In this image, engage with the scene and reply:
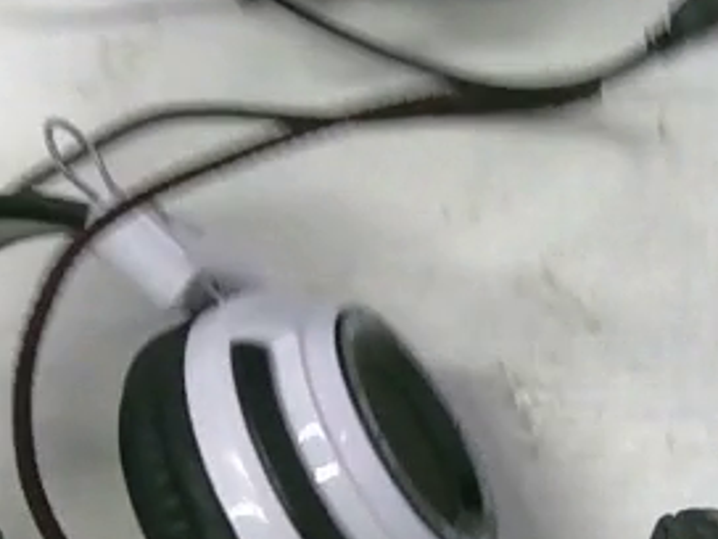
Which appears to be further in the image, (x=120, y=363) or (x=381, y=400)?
(x=120, y=363)

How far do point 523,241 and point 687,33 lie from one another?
7.2cm

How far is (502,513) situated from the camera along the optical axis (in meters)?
0.31

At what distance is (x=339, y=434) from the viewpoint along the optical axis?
9.29 inches

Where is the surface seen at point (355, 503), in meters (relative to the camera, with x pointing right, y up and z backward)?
(-0.001, -0.048, -0.233)

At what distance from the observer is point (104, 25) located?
0.41m

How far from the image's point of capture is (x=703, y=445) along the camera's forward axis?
29.7 centimetres

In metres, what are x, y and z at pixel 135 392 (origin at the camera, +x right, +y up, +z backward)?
(-0.048, -0.027, -0.247)

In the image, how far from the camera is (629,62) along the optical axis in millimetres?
330

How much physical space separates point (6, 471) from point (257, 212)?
0.403ft

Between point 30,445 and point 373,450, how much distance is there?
18.2 cm

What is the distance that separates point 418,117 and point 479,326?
0.07 metres

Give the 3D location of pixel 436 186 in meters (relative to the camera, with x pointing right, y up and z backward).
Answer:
(0.023, 0.024, -0.347)

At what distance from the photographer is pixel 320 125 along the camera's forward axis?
1.201 feet

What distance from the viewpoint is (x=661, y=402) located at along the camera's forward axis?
0.30 metres

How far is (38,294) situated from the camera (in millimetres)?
392

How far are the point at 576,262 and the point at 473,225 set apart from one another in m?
0.03

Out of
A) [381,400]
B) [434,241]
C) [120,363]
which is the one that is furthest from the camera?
[120,363]

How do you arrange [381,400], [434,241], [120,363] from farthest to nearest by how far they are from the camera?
1. [120,363]
2. [434,241]
3. [381,400]

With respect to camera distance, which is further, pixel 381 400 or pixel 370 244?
pixel 370 244

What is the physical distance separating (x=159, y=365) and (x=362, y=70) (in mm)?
153

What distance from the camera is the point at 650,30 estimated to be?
332mm
